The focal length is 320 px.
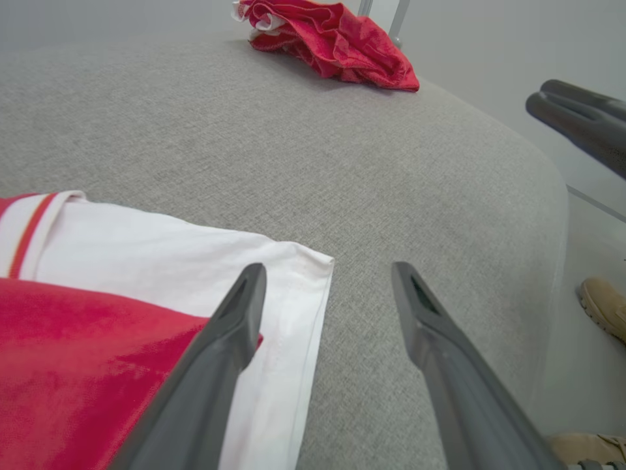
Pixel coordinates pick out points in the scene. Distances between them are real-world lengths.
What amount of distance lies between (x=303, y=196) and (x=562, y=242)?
23.8cm

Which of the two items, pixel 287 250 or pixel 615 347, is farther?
pixel 615 347

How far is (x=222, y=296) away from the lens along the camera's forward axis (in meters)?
0.14

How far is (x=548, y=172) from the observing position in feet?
1.15

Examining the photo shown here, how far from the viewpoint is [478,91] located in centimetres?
89.2

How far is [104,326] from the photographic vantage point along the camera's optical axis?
103mm

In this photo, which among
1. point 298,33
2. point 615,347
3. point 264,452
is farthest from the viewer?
point 615,347

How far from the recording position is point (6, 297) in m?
0.10

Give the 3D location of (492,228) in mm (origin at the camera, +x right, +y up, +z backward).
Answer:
(142, 6, -243)

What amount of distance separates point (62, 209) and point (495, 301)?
0.768 ft

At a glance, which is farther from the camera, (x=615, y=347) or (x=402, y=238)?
(x=615, y=347)

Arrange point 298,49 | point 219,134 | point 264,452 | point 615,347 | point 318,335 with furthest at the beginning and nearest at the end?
point 615,347 > point 298,49 > point 219,134 > point 318,335 > point 264,452

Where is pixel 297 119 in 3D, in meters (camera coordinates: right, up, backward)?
(-0.012, 0.094, -0.265)

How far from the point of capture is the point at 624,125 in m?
0.12

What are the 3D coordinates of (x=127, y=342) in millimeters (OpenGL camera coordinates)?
(-58, -33, -101)

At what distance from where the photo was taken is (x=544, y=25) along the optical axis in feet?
2.41

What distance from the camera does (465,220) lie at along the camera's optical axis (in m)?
0.24

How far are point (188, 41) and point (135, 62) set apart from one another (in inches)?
3.28

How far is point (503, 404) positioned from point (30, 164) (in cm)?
22.0

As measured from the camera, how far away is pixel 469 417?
2.25 inches

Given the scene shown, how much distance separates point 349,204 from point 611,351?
0.75 meters

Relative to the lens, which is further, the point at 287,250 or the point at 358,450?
the point at 287,250

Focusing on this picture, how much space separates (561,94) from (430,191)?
4.64 inches
